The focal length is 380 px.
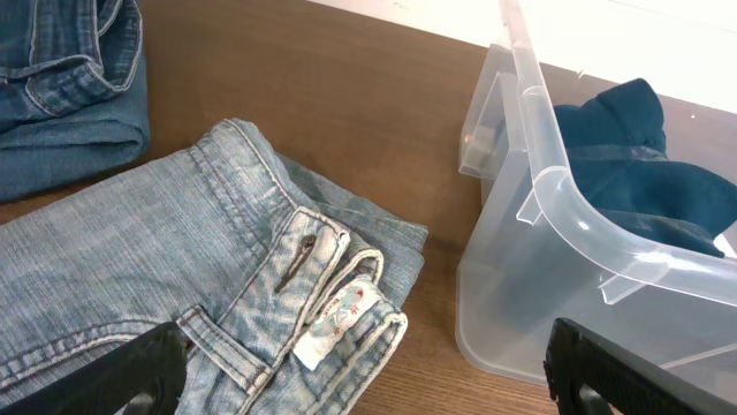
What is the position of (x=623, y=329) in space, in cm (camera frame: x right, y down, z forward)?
(10.7, 5.1, 15.6)

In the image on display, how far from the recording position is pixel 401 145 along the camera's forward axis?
0.34 meters

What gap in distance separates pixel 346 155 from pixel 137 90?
164 millimetres

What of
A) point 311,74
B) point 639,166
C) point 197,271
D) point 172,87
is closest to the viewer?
point 197,271

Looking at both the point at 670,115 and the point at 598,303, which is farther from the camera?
the point at 670,115

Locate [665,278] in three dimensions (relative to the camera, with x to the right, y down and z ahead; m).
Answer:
(0.088, 0.021, 0.110)

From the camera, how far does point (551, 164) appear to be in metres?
0.13

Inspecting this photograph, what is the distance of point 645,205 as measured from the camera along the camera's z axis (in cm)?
22.9

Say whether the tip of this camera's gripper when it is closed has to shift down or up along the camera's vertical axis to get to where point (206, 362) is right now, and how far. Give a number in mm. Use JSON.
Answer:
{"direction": "down", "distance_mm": 31}

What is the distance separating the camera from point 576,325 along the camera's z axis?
0.09m

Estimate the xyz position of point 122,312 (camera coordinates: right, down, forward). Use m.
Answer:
(-0.112, 0.048, 0.169)

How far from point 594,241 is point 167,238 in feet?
0.63

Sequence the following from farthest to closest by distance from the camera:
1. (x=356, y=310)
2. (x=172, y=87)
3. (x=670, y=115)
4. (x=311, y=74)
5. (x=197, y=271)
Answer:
(x=670, y=115)
(x=311, y=74)
(x=172, y=87)
(x=197, y=271)
(x=356, y=310)

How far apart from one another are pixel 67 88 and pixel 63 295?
0.13 meters

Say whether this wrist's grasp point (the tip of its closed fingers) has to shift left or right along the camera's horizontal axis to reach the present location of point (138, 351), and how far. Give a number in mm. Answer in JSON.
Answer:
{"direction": "left", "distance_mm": 47}

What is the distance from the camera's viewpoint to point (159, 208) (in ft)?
0.66

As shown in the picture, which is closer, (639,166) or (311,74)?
(639,166)

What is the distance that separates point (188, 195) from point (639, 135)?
0.30 m

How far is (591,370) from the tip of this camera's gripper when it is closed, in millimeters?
51

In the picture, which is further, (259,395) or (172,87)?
(172,87)

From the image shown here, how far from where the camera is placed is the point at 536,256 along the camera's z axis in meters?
0.15

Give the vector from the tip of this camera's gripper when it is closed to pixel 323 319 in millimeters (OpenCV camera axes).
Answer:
(-19, 15, 70)

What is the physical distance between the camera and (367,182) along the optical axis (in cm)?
30.5

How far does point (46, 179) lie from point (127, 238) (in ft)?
0.31

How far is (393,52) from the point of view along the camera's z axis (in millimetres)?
470

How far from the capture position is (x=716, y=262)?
110 millimetres

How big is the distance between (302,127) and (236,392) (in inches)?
9.39
